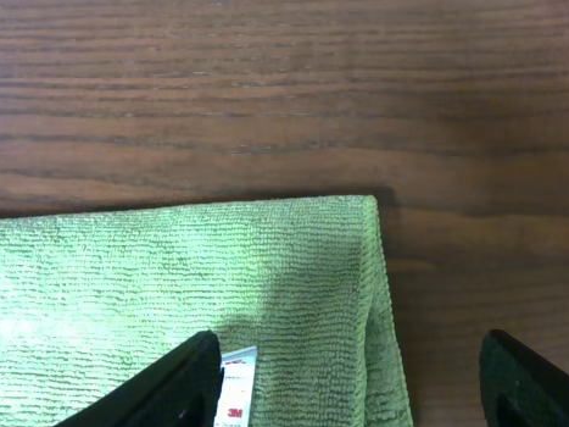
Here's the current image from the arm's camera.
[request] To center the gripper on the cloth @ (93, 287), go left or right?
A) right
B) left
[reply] B
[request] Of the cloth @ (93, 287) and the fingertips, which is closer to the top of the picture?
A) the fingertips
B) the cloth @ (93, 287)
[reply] B
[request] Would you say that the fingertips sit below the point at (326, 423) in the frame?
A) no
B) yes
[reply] A
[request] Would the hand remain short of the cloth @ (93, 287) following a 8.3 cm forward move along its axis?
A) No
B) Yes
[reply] A
